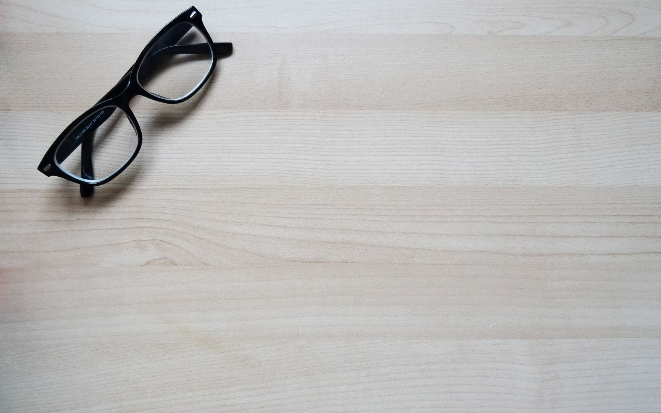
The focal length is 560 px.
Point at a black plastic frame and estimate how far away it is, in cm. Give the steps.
Pixel: (123, 104)
Edges: (58, 175), (205, 28)
Apparent size = √((205 − 58)² + (175 − 28)²) = 208 px
Actual size ≈ 12.6 cm
Distance = focal length × actual size / apparent size = 560 × 12.6 / 208 = 33.9 cm
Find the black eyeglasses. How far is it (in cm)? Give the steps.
Pixel: (114, 115)
Edges: (61, 177), (205, 29)
Apparent size = √((205 − 61)² + (177 − 29)²) = 206 px
Actual size ≈ 12.9 cm
Distance = focal length × actual size / apparent size = 560 × 12.9 / 206 = 35.1 cm
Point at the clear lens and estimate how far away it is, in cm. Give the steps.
Pixel: (98, 144)
Edges: (61, 168), (131, 123)
Apparent size = √((131 − 61)² + (168 − 123)²) = 83 px
Actual size ≈ 5.1 cm
Distance = focal length × actual size / apparent size = 560 × 5.1 / 83 = 34.4 cm
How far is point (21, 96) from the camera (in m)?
0.350
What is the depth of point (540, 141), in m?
0.351
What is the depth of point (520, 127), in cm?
35.3
